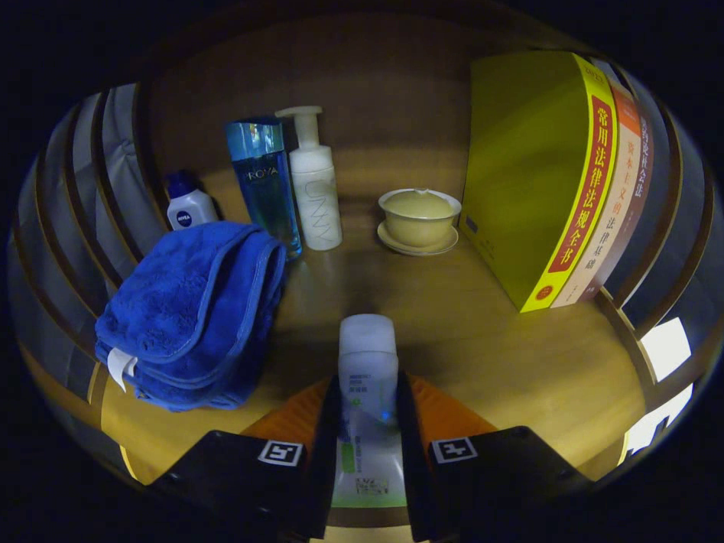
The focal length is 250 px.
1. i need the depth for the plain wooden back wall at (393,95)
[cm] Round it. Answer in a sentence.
From the viewpoint of this photo, the plain wooden back wall at (393,95) is 20 cm away.
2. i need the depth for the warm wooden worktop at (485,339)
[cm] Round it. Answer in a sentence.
Measured from the camera, the warm wooden worktop at (485,339) is 18 cm away.
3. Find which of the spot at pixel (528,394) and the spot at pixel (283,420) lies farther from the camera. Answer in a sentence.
Of the spot at pixel (528,394) and the spot at pixel (283,420), the camera is farther from the spot at pixel (528,394).
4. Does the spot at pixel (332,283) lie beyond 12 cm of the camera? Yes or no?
Yes
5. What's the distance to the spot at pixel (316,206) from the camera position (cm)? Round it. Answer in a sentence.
The spot at pixel (316,206) lies at roughly 24 cm from the camera.
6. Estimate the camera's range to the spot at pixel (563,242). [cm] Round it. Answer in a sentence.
The camera sees the spot at pixel (563,242) at a depth of 14 cm.
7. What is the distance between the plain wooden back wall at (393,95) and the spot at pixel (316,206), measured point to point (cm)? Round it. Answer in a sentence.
The Euclidean distance from the plain wooden back wall at (393,95) to the spot at pixel (316,206) measures 16 cm.
